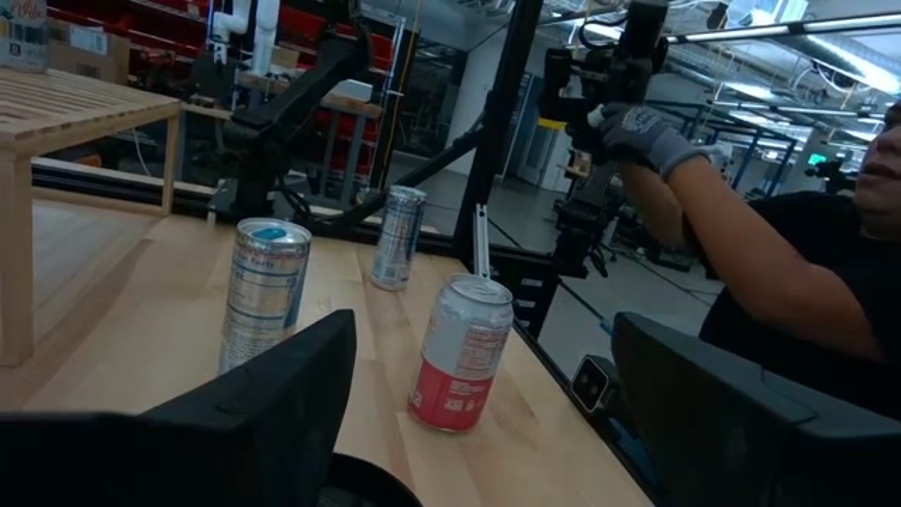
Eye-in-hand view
1. What width must the gripper clear to close on the dark-lidded can at 404,209?
A) 47 millimetres B) 26 millimetres
A)
2. Give me a length estimate for the dark-lidded can at 404,209.
A) 39 millimetres B) 142 millimetres C) 92 millimetres D) 60 millimetres
B)
3. Checking: how far is the dark-lidded can at 404,209 from the dark shirt at 870,276?
A) 94 millimetres B) 167 millimetres C) 528 millimetres D) 297 millimetres
C)
